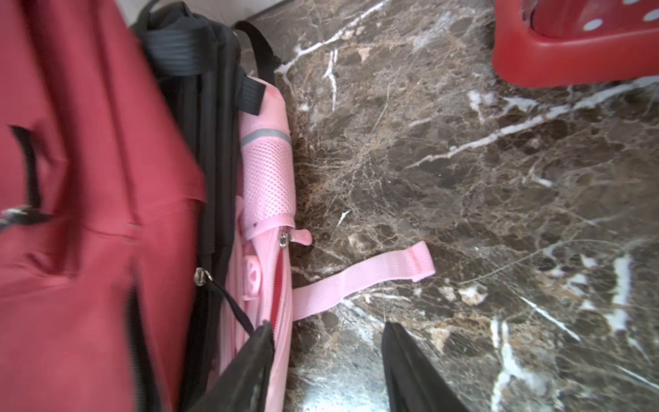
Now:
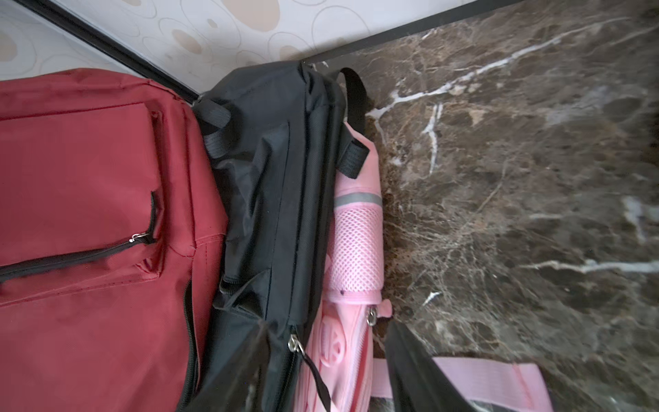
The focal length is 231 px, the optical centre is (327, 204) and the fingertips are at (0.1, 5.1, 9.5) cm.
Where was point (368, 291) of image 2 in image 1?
[278, 214]
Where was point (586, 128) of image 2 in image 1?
[440, 46]
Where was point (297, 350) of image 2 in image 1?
[205, 282]
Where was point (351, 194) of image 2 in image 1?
[255, 131]
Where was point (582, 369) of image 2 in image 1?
[455, 233]
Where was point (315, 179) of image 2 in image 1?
[211, 114]
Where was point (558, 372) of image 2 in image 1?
[440, 242]
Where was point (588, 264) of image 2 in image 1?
[451, 150]
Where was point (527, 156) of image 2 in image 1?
[403, 78]
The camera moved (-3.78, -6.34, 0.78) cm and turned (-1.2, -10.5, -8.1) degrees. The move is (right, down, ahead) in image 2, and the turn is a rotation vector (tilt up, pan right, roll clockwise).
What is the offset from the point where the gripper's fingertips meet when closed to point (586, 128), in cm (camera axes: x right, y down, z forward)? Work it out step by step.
Match in image 1: (440, 46)
Lens distortion: small, but non-square pixels can throw off triangulation
Estimated depth ~ 16.7 cm
Right of the camera ~ 18.8 cm
Down from the camera ~ -5.2 cm
From the fingertips = (right, down, depth) - fingertips = (18.8, -5.2, 16.7) - (0.1, 5.1, 9.5) = (18.7, -10.3, 7.2) cm
Would the fingertips close on that exact spot? no
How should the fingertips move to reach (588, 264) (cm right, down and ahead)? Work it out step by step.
Match in image 1: (451, 150)
Lens distortion: small, but non-square pixels can throw off triangulation
Estimated depth ~ 15.1 cm
Right of the camera ~ 17.1 cm
Down from the camera ~ 3.7 cm
From the fingertips = (right, down, depth) - fingertips = (17.1, 3.7, 15.1) - (0.1, 5.1, 9.5) = (17.0, -1.4, 5.6) cm
Would the fingertips close on that exact spot? no
